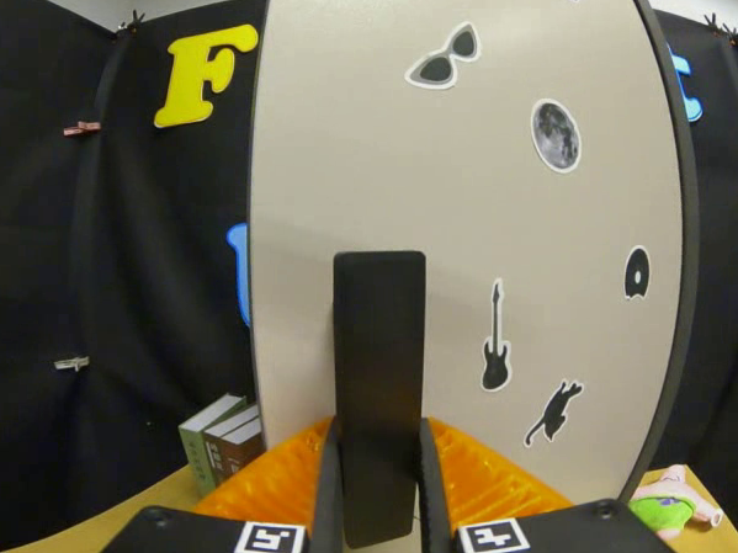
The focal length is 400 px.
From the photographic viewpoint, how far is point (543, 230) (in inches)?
6.13

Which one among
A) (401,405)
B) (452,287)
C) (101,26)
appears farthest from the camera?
(101,26)

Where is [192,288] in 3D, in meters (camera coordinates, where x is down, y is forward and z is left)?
(0.038, 0.881, 0.411)

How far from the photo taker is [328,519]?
8.0 cm

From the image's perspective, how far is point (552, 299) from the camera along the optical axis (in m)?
0.161

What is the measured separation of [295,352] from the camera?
132 millimetres

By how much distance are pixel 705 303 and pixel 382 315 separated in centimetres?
108.6

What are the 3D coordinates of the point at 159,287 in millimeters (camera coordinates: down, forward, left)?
(38, 890, 508)

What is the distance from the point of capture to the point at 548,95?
149 millimetres

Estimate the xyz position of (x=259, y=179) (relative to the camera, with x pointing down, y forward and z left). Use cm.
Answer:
(-3.5, 12.3, 3.6)

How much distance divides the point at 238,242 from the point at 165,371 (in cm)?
45.0

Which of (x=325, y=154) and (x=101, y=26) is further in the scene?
(x=101, y=26)

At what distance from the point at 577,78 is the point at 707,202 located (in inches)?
38.40

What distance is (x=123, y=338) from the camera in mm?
934

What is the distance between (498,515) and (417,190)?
0.398 feet

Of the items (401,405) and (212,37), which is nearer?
(401,405)

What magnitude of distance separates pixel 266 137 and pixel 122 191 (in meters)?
0.990

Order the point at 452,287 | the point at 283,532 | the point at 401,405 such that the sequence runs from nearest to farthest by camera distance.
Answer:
the point at 283,532, the point at 401,405, the point at 452,287

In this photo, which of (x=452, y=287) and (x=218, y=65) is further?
(x=218, y=65)

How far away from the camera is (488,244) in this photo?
0.151 metres

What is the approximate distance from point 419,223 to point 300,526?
11.6cm

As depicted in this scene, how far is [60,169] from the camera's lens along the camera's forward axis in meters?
0.804

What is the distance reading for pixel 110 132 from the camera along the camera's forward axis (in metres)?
0.887
